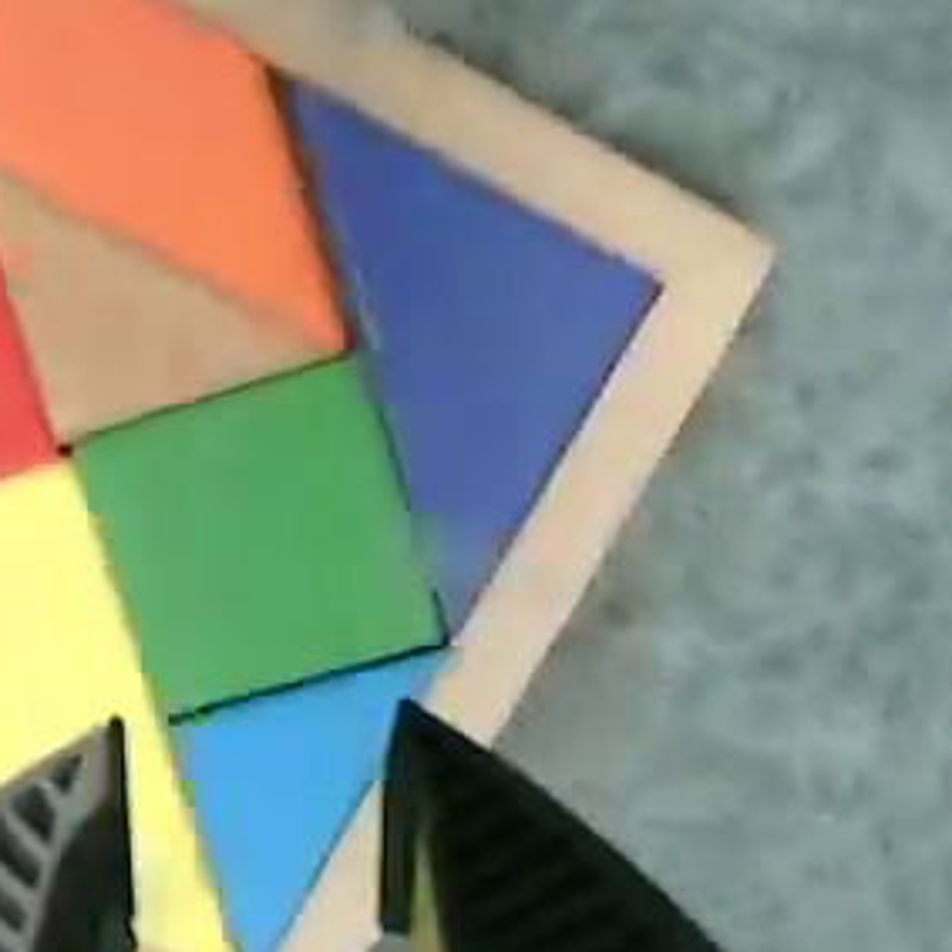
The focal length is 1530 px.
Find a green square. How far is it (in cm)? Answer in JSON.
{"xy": [253, 533], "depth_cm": 16.7}
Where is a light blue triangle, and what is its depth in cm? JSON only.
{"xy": [277, 785], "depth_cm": 17.1}
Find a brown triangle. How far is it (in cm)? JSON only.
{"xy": [119, 331], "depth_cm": 16.3}
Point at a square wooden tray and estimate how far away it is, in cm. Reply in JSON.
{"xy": [681, 314], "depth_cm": 16.1}
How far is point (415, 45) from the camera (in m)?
0.156
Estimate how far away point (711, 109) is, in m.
0.163
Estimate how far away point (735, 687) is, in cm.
17.9
